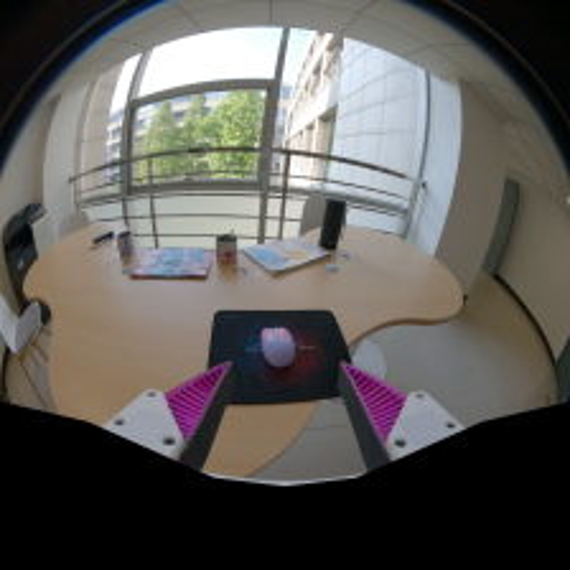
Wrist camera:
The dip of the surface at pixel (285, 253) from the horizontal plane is 1°.
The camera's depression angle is 34°.
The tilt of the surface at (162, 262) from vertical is 90°.
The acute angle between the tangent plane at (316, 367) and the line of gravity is 89°.
